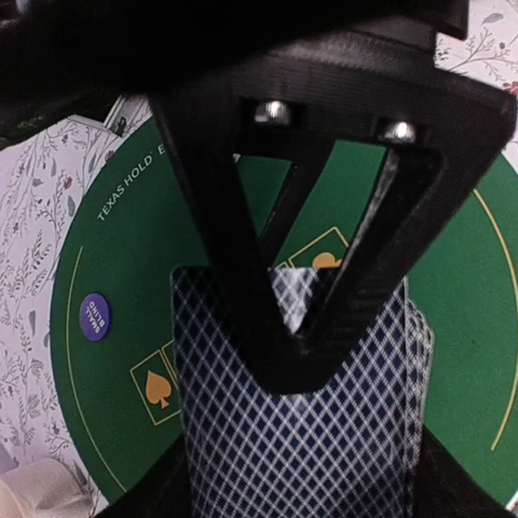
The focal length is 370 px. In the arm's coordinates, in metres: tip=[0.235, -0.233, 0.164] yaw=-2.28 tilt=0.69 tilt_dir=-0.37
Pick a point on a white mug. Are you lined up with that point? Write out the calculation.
White mug: at (40, 490)
Where the gripper would land, going straight down: (306, 440)
Offset right in the picture ≈ -0.315 m
Offset up in the picture ≈ -0.155 m
Picture right, in the arm's axes = (cos(yaw), sin(yaw)) = (cos(-2.28), sin(-2.28)) = (-0.651, -0.759)
Picture up, in the arm's axes = (-sin(yaw), cos(yaw)) = (0.759, -0.651)
Move = offset right × picture right + offset up × picture up = -0.315 × (-0.651, -0.759) + (-0.155) × (0.759, -0.651) = (0.087, 0.340) m
Target = tip + move = (0.235, -0.233) + (0.087, 0.340) = (0.322, 0.107) m
Length of the move = √(0.087² + 0.340²) = 0.351 m
Lined up (within 0.02 m)? 0.351 ≥ 0.02, so no
